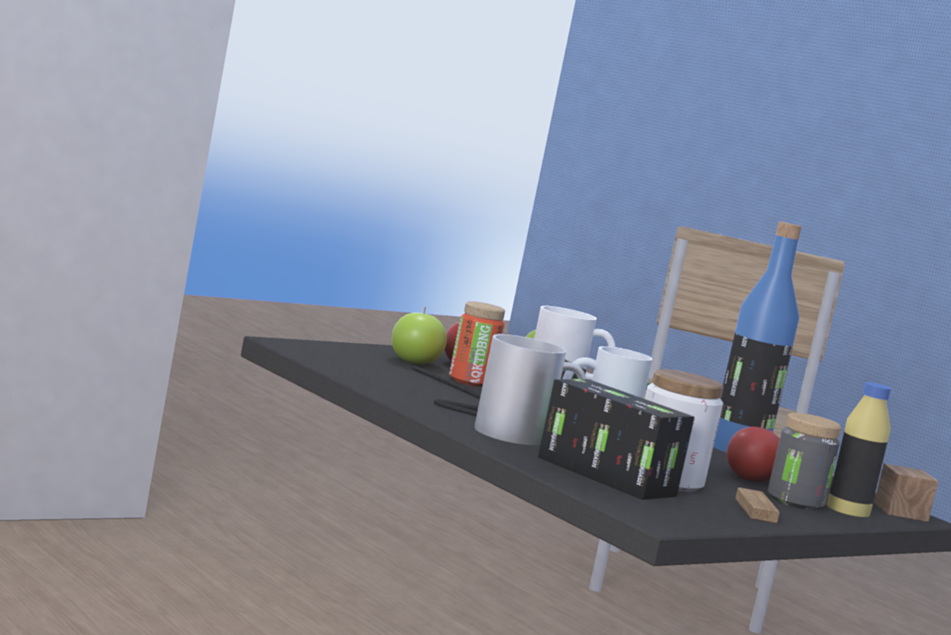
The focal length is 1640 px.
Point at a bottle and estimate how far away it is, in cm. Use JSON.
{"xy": [761, 345], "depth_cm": 208.7}
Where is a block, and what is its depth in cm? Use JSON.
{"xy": [906, 492], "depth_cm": 193.5}
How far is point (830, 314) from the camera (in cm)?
405.7
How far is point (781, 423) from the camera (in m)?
3.893
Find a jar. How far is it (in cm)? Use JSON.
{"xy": [475, 341], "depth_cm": 219.9}
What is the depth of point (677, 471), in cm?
179.9
